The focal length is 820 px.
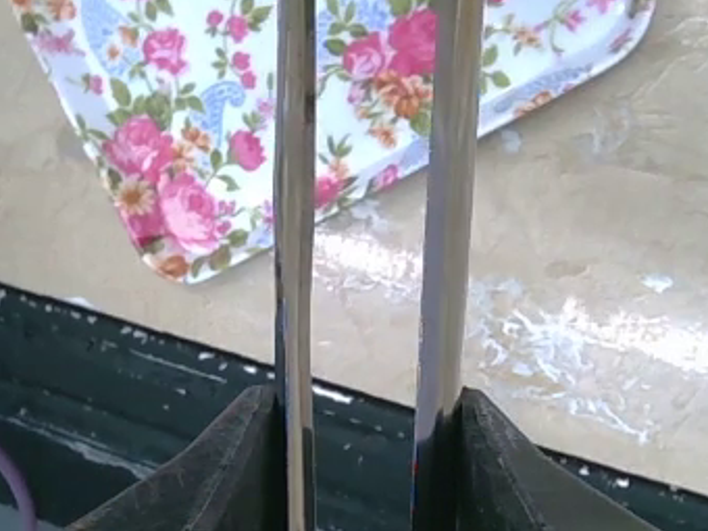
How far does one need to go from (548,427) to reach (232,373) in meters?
0.131

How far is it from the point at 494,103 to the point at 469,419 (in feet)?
0.573

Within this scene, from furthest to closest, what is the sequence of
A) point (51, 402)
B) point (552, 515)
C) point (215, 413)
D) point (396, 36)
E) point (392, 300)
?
point (51, 402), point (215, 413), point (392, 300), point (396, 36), point (552, 515)

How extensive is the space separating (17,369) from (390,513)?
18.9 cm

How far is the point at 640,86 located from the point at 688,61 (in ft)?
0.052

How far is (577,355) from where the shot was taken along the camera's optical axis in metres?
0.290

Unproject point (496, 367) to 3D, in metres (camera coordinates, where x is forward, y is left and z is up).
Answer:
(0.302, -0.053, -0.038)

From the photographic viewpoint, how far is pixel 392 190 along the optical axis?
11.93 inches

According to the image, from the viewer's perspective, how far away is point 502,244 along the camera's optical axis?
11.51 inches

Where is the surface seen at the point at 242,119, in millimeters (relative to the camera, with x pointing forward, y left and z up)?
(316, 42, 55)

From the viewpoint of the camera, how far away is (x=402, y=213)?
0.303 meters

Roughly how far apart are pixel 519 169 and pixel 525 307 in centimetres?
4.9

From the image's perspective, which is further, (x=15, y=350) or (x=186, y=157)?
(x=15, y=350)

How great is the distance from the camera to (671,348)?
0.911 feet

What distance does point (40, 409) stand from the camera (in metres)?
0.384

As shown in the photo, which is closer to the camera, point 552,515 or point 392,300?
point 552,515

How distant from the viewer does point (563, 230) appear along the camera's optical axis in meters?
0.283

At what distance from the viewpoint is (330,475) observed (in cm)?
33.3

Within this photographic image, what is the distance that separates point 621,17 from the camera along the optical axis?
0.850ft

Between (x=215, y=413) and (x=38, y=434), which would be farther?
(x=38, y=434)

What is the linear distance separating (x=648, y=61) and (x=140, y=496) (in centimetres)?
22.6

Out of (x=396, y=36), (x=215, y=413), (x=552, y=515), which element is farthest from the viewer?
(x=215, y=413)

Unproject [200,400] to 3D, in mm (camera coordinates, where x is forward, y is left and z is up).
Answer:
(350, 65, -58)
